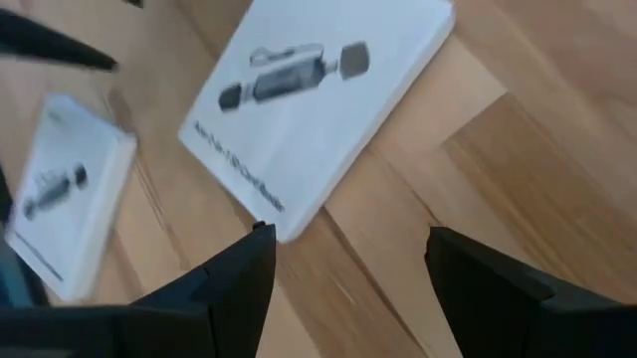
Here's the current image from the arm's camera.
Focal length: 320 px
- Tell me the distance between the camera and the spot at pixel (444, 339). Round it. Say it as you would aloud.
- thirteen centimetres
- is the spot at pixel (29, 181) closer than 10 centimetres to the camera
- no
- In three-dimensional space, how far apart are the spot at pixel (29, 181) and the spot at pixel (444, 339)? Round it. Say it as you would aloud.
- twenty-eight centimetres
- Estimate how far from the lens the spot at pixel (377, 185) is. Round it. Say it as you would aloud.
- fourteen centimetres
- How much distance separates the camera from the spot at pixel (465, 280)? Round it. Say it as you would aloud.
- eight centimetres
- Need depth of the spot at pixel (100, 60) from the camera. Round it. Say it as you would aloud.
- sixteen centimetres
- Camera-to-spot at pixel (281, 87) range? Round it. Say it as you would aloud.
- fourteen centimetres
